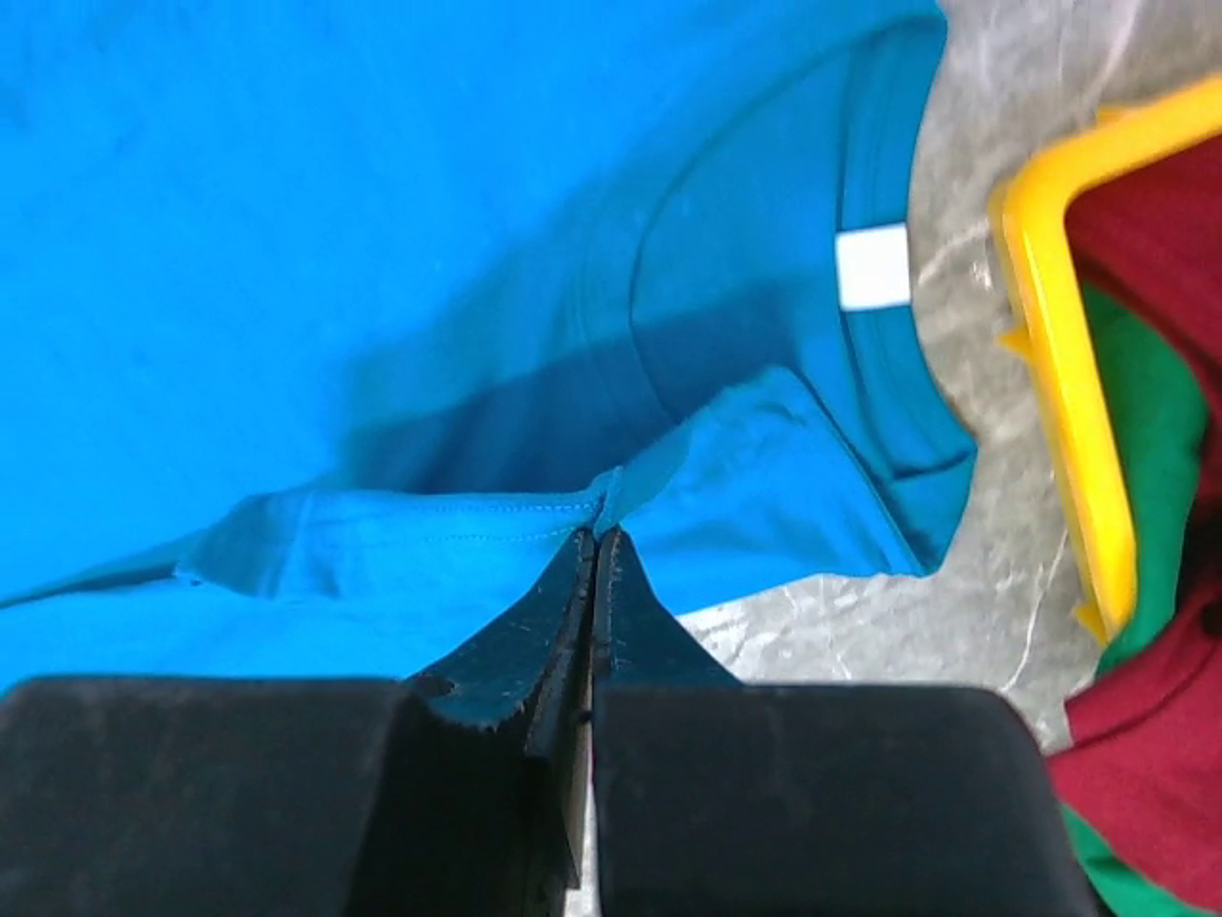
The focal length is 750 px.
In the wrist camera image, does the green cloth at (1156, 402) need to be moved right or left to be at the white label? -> left
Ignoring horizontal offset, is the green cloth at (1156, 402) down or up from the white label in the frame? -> down
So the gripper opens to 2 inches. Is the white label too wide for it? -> no
